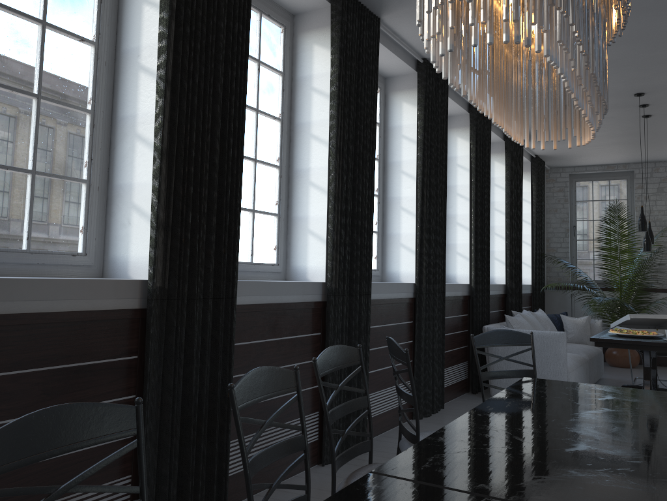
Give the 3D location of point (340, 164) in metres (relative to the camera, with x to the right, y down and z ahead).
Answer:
(0.05, -0.44, 4.05)

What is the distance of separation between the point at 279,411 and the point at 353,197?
2522mm

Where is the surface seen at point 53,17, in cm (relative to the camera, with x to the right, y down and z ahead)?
(-131, -98, 270)

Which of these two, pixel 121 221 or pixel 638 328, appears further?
pixel 638 328

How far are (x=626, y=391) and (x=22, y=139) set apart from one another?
3168mm

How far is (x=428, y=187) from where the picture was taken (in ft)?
17.8

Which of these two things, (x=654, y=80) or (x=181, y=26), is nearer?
(x=181, y=26)

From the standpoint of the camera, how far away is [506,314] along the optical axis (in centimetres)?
791

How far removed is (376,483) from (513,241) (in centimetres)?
686

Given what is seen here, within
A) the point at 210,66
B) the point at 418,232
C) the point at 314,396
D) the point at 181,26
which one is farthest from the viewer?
the point at 418,232

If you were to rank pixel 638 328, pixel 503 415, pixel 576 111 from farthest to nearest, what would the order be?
pixel 638 328, pixel 503 415, pixel 576 111

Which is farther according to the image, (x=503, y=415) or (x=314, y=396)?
(x=314, y=396)

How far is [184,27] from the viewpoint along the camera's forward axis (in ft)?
9.22

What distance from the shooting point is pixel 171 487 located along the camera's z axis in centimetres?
266

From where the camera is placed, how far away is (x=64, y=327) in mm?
2315

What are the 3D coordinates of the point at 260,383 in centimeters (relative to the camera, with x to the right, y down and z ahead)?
(-23, 49, 182)

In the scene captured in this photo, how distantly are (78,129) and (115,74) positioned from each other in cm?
36

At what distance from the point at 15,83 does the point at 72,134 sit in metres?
0.33

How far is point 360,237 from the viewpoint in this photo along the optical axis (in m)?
4.28

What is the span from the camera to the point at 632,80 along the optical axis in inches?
231

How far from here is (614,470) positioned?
1705mm

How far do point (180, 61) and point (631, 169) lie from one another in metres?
9.12

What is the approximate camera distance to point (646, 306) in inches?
349
